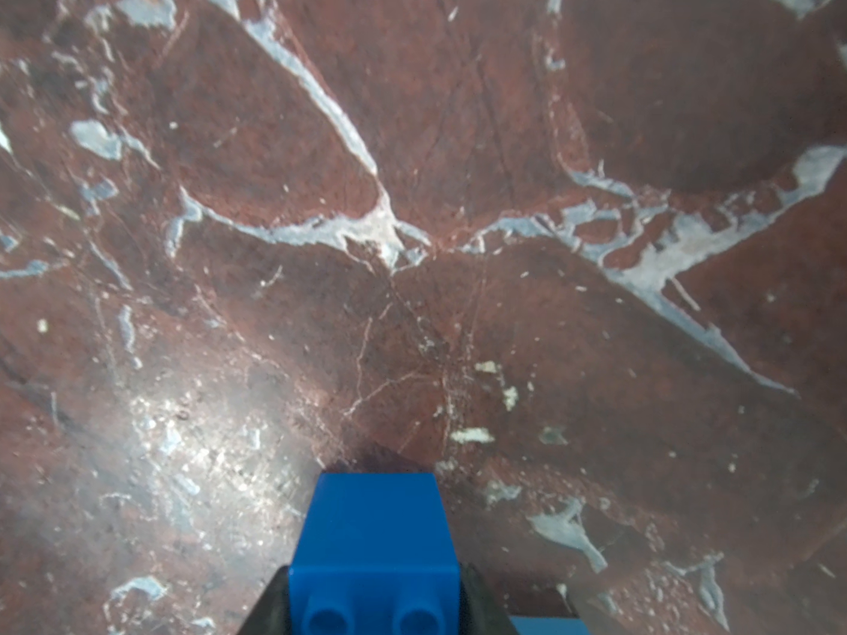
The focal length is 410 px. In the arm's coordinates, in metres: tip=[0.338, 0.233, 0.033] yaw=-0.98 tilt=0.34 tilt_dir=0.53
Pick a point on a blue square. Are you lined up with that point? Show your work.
Blue square: pixel (371, 531)
Going straight down, the gripper lands at: (376, 585)
Offset right in the picture ~ -0.002 m
Offset up in the picture ~ 0.016 m
Picture right, in the arm's axes = (cos(yaw), sin(yaw)) = (cos(-0.98), sin(-0.98)) = (0.557, -0.830)
Picture up, in the arm's axes = (-sin(yaw), cos(yaw)) = (0.830, 0.557)
Move = offset right * picture right + offset up * picture up = -0.002 * (0.557, -0.830) + 0.016 * (0.830, 0.557) = (0.012, 0.011) m
New position = tip + move = (0.338, 0.233) + (0.012, 0.011) = (0.350, 0.244) m
Distance to move = sqrt(0.012**2 + 0.011**2) = 0.016 m
Lined up (within 0.02 m)? 0.016 < 0.02, so yes
